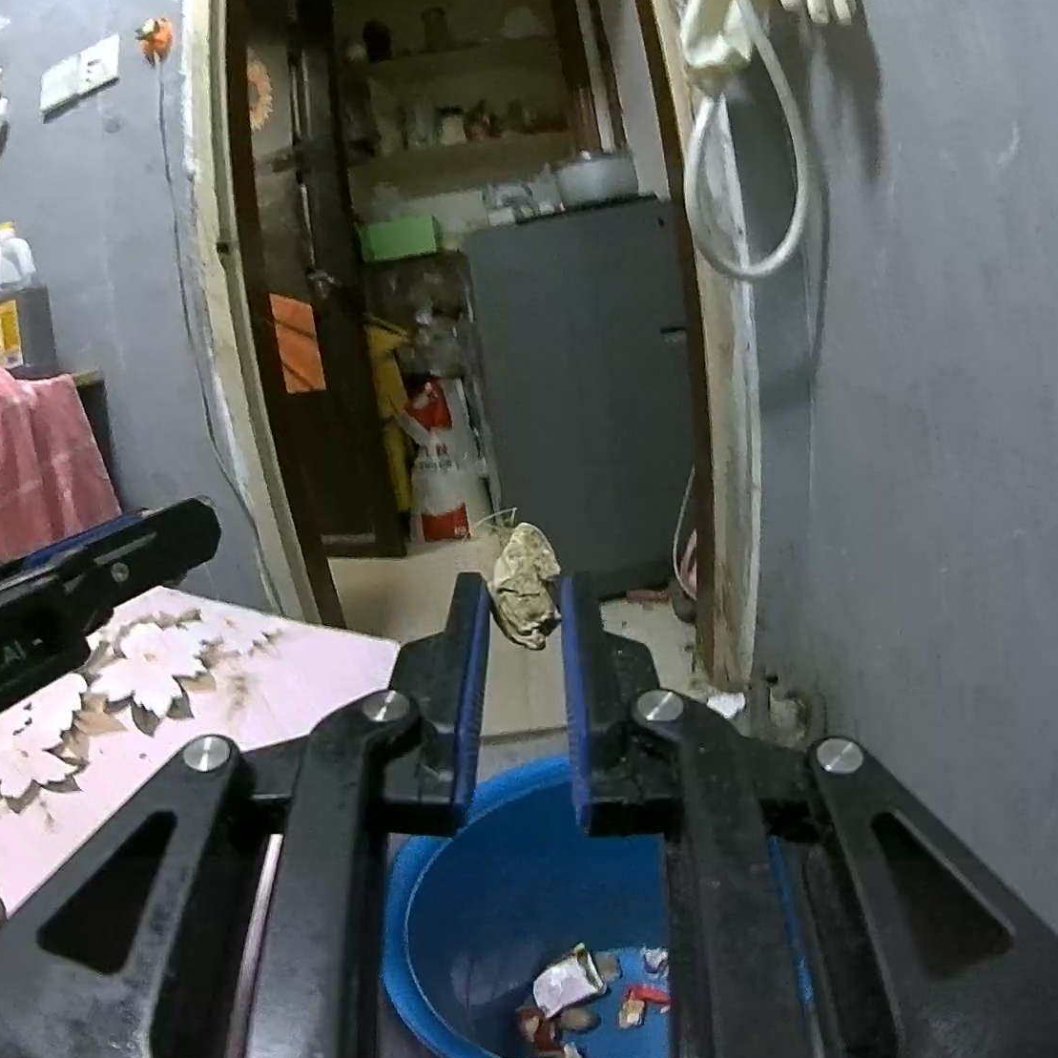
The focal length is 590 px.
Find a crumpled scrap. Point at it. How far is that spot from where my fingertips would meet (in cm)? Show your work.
Where the fingertips would meet: pixel (524, 609), depth ≈ 12.9 cm
Crumpled scrap: pixel (525, 587), depth ≈ 12.6 cm
Forward = object depth − fingertip depth = 12.6 − 12.9 = -0.3 cm
Right of the fingertips ≈ 0.0 cm
Down from the fingertips ≈ -0.6 cm
Straight-line distance = √(forward² + right² + down²) = √((-0.3)² + 0.0² + (-0.6)²) = 0.7 cm
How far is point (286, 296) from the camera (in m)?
1.517
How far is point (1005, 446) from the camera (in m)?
0.400
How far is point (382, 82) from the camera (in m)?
1.758
